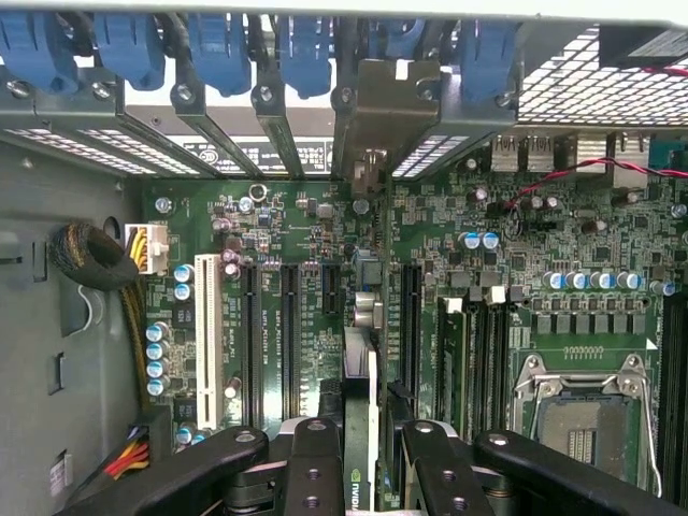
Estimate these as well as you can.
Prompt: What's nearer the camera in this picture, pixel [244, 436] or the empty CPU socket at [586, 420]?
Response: pixel [244, 436]

